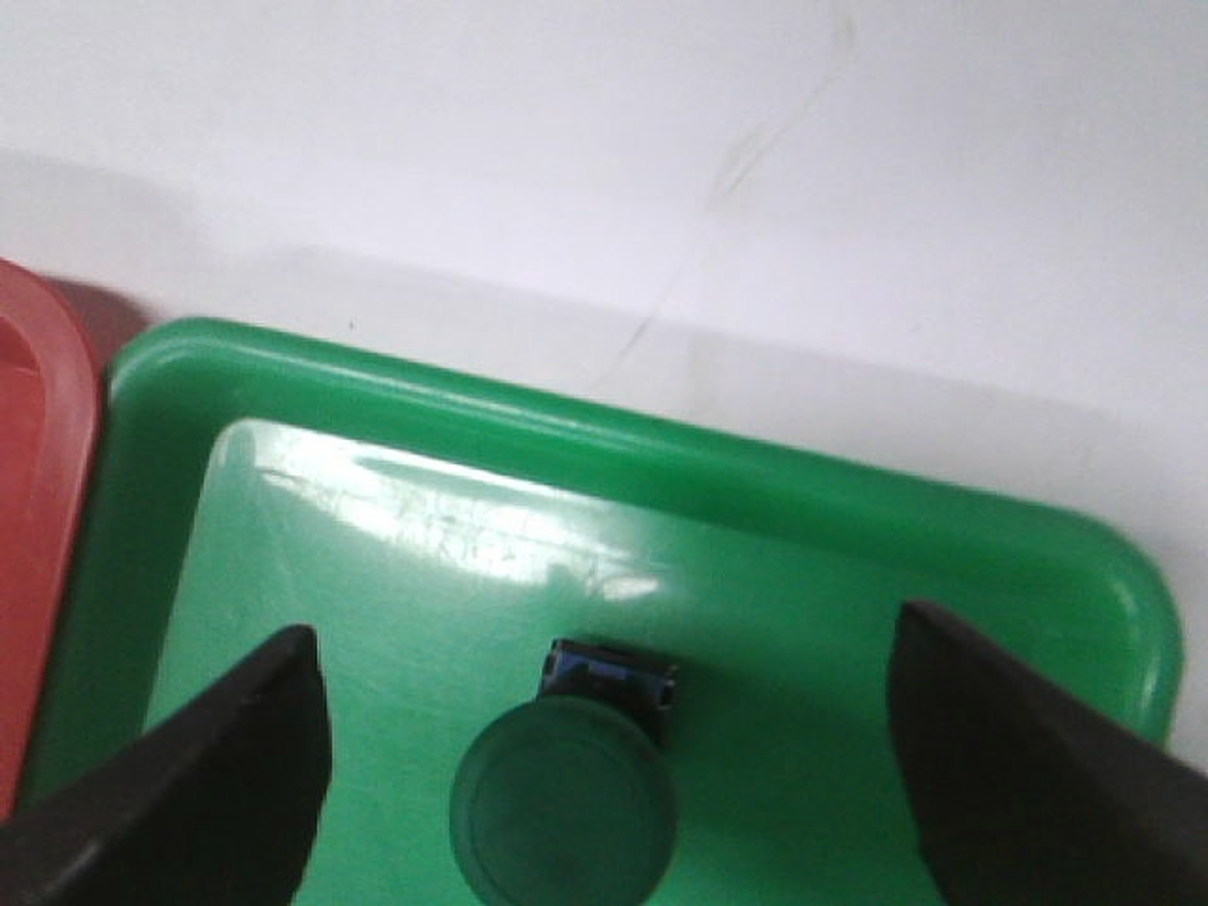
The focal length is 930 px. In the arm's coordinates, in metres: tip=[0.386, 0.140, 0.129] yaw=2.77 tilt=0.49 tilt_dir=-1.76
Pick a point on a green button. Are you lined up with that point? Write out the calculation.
Green button: at (563, 806)
Spot straight below the gripper: (663, 618)
Error right in the picture ≈ -0.013 m
Error up in the picture ≈ -0.023 m
Picture right, in the arm's axes = (cos(yaw), sin(yaw)) = (cos(2.77), sin(2.77)) = (-0.932, 0.363)
Picture up, in the arm's axes = (-sin(yaw), cos(yaw)) = (-0.363, -0.932)
Move = error right × picture right + error up × picture up = -0.013 × (-0.932, 0.363) + (-0.023) × (-0.363, -0.932) = (0.020, 0.017) m
Target = tip + move = (0.386, 0.140) + (0.020, 0.017) = (0.406, 0.157) m
Length of the move = √(0.020² + 0.017²) = 0.026 m
Lined up (within 0.02 m)? 0.026 ≥ 0.02, so no
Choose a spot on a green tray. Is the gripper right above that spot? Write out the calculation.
Green tray: at (450, 520)
Spot straight below the gripper: (663, 618)
Error right in the picture ≈ -0.053 m
Error up in the picture ≈ 0.026 m
Picture right, in the arm's axes = (cos(yaw), sin(yaw)) = (cos(2.77), sin(2.77)) = (-0.932, 0.363)
Picture up, in the arm's axes = (-sin(yaw), cos(yaw)) = (-0.363, -0.932)
Move = error right × picture right + error up × picture up = -0.053 × (-0.932, 0.363) + 0.026 × (-0.363, -0.932) = (0.040, -0.043) m
Target = tip + move = (0.386, 0.140) + (0.040, -0.043) = (0.426, 0.097) m
Length of the move = √(0.040² + (-0.043)²) = 0.059 m
Lined up (within 0.02 m)? 0.059 ≥ 0.02, so no
